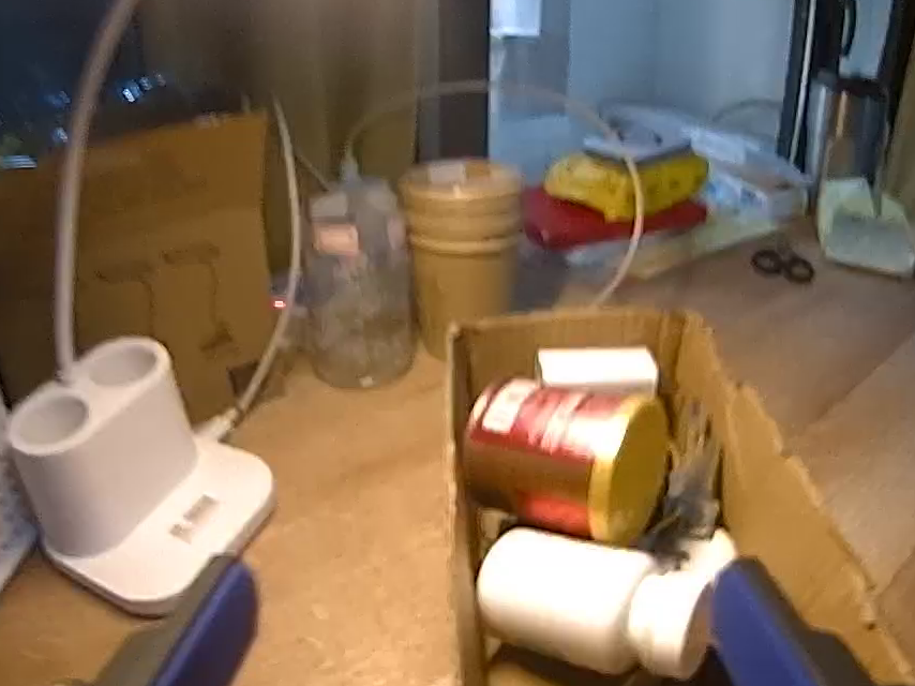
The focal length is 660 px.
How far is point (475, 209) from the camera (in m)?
0.346
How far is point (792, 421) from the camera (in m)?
0.356
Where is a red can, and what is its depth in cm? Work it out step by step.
Position in the image: (559, 458)
Opposite edges: (558, 532), (573, 386)
Size in pixels = √((573 - 558)² + (532 - 386)²) = 147 px
Physical size ≈ 5.3 cm
Distance from the camera = focal length × physical size / size in pixels = 660 × 5.3 / 147 = 23.8 cm
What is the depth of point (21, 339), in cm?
27.2
